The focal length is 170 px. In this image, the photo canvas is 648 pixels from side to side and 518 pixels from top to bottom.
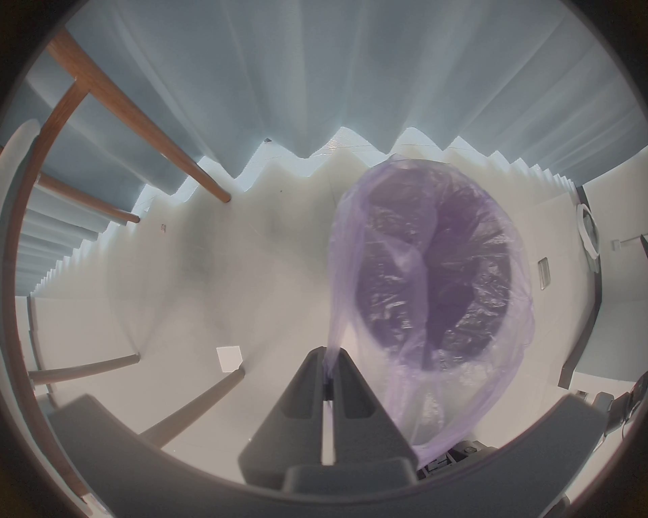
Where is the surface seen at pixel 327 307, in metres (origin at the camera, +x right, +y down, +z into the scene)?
(0.008, 0.106, 0.376)

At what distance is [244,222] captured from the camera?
1.285 ft

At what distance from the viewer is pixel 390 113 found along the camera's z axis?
28.6 centimetres

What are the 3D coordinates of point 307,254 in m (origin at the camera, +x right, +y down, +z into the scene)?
(-0.037, -0.011, 0.388)

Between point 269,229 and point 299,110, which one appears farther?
point 269,229

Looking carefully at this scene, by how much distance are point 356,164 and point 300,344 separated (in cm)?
46.6

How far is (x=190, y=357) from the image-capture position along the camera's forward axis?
337 mm

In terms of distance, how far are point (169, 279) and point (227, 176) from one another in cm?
31.5

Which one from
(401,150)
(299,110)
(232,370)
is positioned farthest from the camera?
(401,150)

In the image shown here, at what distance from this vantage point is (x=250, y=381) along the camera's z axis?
1.112ft

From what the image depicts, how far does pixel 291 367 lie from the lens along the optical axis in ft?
1.16

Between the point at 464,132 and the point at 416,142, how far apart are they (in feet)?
0.52

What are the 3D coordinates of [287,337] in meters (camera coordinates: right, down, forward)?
(-0.080, 0.172, 0.361)

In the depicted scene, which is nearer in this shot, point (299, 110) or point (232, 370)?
point (299, 110)

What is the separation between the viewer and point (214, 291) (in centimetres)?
36.6

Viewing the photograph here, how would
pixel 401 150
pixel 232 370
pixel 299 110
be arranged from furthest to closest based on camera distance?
1. pixel 401 150
2. pixel 232 370
3. pixel 299 110

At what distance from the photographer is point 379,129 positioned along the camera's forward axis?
0.34 metres

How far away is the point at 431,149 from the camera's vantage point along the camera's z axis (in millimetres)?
465

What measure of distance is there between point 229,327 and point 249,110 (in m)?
0.47

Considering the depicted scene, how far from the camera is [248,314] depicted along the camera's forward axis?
1.192ft

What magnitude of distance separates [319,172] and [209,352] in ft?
1.73

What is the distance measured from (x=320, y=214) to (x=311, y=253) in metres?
0.10
